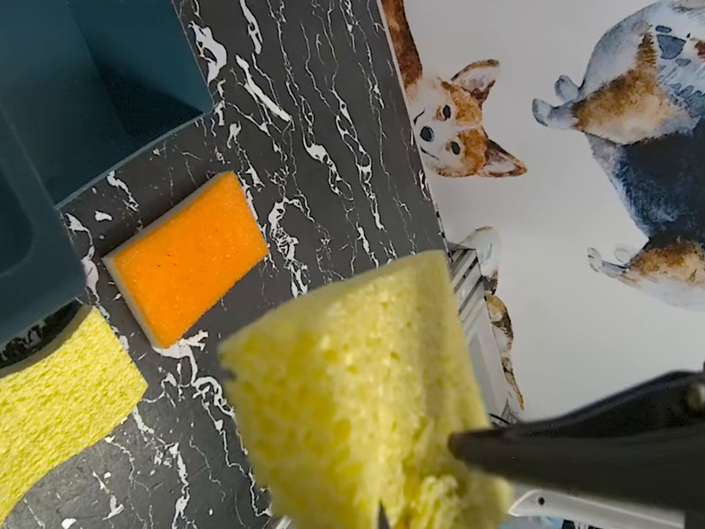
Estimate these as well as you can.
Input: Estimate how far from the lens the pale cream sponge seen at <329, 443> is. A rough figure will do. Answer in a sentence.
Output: From where the picture was taken, the pale cream sponge seen at <329, 443> is about 80 mm away.
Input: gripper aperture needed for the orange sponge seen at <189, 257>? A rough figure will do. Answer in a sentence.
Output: The breadth of the orange sponge seen at <189, 257> is about 71 mm.
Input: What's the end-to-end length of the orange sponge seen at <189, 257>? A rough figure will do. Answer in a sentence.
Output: Along its longest axis, the orange sponge seen at <189, 257> measures 113 mm.
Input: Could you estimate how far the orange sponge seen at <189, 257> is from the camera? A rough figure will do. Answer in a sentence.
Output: The distance between the lens and the orange sponge seen at <189, 257> is 382 mm.
